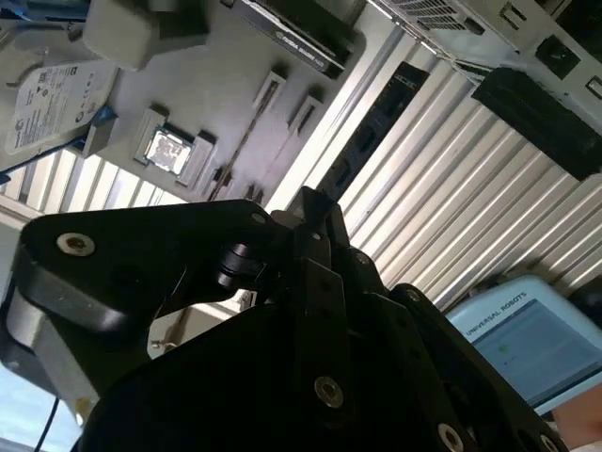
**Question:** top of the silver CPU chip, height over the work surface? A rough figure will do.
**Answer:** 2 centimetres

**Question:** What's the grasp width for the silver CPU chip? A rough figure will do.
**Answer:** 4 centimetres

